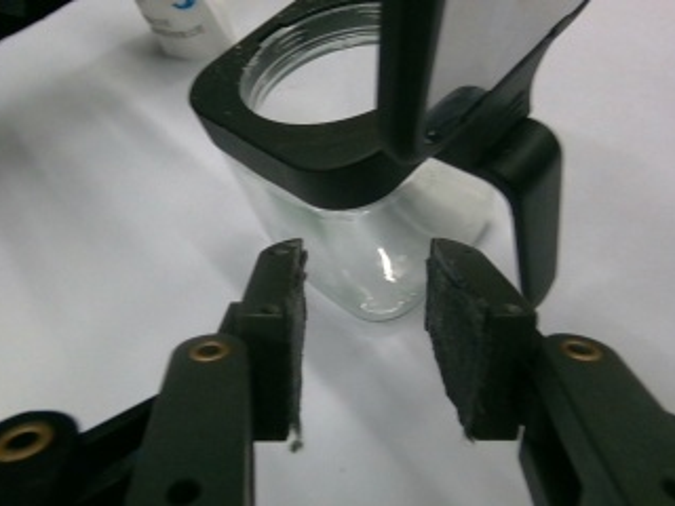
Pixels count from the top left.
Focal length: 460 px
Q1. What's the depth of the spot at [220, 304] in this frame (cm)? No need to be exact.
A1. 19 cm.

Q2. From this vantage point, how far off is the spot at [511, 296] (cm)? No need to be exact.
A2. It's roughly 8 cm from the lens.

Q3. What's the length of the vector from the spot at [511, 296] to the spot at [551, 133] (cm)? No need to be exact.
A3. Around 5 cm.

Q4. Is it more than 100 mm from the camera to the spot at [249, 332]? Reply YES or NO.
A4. NO.

